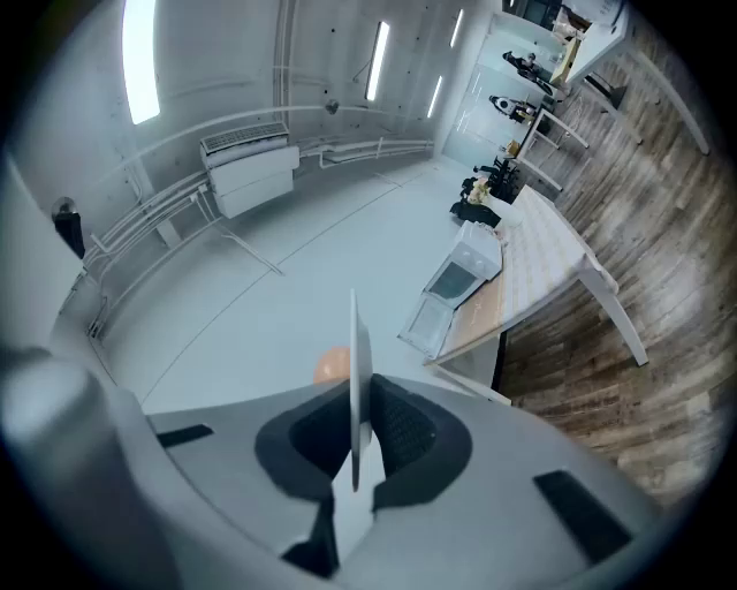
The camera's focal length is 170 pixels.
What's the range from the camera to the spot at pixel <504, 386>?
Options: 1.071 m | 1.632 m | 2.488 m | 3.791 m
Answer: 1.071 m
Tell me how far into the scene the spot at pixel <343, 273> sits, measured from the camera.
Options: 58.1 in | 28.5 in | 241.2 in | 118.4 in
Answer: 58.1 in
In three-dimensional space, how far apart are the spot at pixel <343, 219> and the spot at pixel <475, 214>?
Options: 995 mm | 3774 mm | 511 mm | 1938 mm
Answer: 1938 mm
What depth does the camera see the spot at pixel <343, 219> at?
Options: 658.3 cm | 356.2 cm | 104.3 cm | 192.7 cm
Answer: 192.7 cm
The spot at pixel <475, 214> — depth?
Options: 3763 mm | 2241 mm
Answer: 2241 mm
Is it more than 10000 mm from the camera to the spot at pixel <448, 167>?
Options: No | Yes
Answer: No
